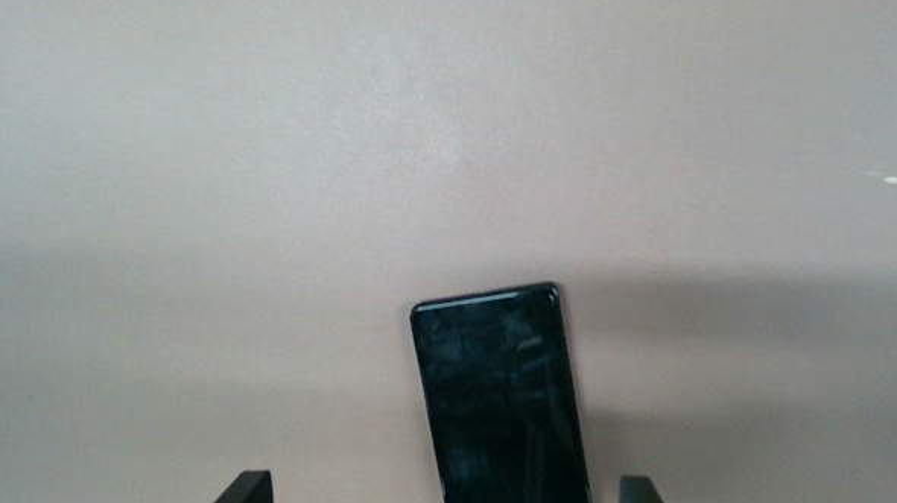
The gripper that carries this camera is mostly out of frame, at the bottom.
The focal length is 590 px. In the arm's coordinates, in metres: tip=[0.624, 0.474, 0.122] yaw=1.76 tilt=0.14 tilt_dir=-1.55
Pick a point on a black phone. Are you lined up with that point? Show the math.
Black phone: at (491, 350)
Going straight down, the gripper lands at: (498, 378)
Offset right in the picture ≈ -0.003 m
Offset up in the picture ≈ 0.014 m
Picture right, in the arm's axes = (cos(yaw), sin(yaw)) = (cos(1.76), sin(1.76)) = (-0.188, 0.982)
Picture up, in the arm's axes = (-sin(yaw), cos(yaw)) = (-0.982, -0.188)
Move = offset right · picture right + offset up · picture up = -0.003 · (-0.188, 0.982) + 0.014 · (-0.982, -0.188) = (-0.013, -0.006) m
New position = tip + move = (0.624, 0.474) + (-0.013, -0.006) = (0.611, 0.468) m
Length of the move = √((-0.013)² + (-0.006)²) = 0.014 m
Lined up (within 0.02 m)? 0.014 < 0.02, so yes
